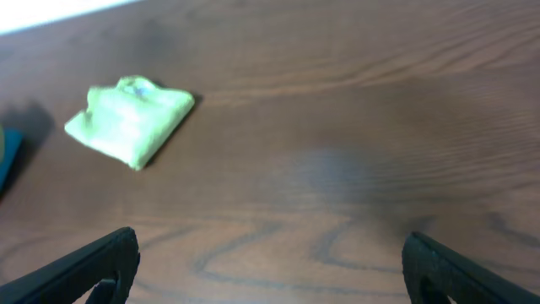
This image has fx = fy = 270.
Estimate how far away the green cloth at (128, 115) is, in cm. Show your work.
Physical size ≈ 13.0 cm
Edge pixels: (103, 153), (151, 82)
Size in pixels = √((151 − 103)² + (153 − 82)²) = 86 px
Distance from the camera = focal length × physical size ÷ size in pixels = 270 × 13.0 ÷ 86 = 40.8 cm
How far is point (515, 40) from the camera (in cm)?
34.8
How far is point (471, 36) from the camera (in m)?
0.365
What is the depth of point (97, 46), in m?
0.572
